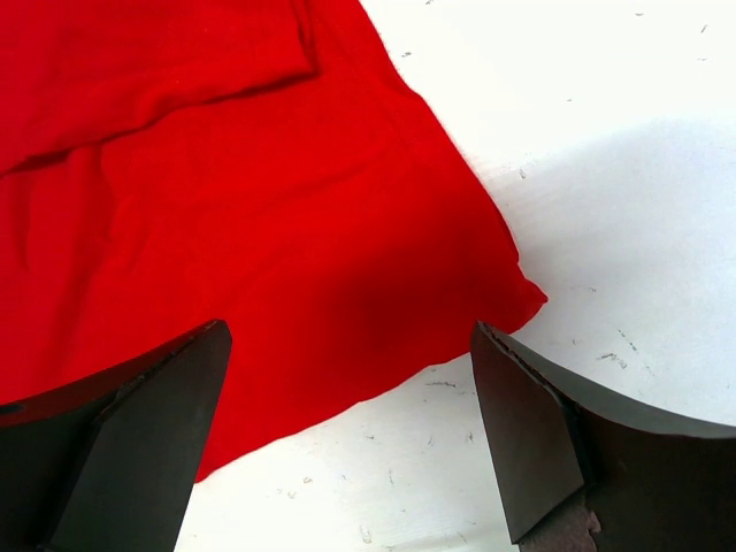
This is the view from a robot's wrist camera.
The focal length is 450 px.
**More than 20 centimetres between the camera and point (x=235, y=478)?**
Yep

